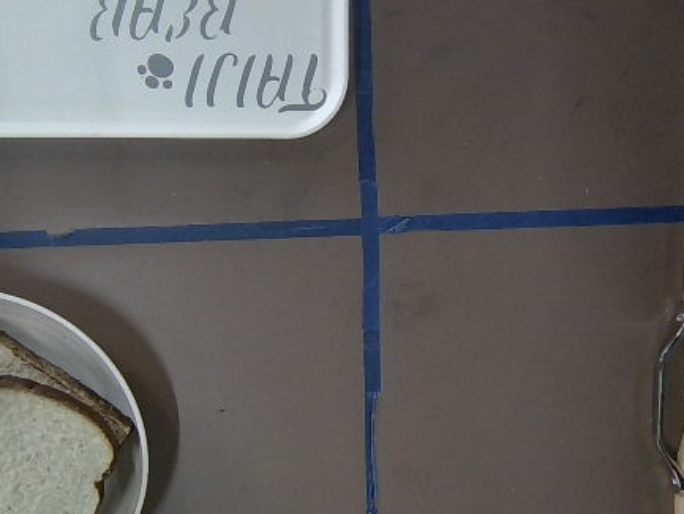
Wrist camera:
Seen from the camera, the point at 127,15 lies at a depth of 0.420 m.
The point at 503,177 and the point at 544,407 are 0.142 m apart.
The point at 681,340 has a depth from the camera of 0.444 m.
